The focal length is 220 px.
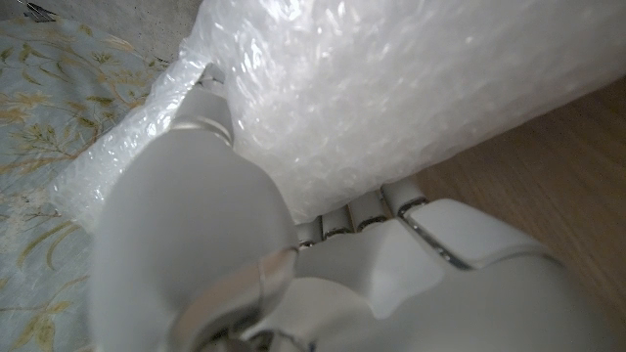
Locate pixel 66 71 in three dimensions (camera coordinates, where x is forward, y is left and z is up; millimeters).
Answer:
(525, 583, 244)

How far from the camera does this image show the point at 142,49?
0.723 meters

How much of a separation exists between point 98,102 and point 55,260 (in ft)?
1.218

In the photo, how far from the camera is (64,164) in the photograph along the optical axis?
0.390 metres

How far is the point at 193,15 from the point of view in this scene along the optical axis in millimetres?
753

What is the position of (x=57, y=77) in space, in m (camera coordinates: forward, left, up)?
(0.501, 0.577, 0.221)

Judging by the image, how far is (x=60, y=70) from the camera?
51.8cm

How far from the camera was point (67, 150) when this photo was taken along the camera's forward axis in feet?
1.335

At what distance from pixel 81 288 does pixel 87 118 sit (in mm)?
352

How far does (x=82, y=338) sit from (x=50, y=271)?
4.02 inches

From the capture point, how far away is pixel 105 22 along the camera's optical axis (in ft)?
2.597

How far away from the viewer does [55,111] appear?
0.446 m

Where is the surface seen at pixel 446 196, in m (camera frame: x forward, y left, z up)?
(0.185, -0.118, -0.011)

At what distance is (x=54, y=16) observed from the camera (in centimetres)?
63.9

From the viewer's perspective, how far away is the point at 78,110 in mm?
471

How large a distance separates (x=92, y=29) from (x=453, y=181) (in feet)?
3.365

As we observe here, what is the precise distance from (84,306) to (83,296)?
0.51 inches
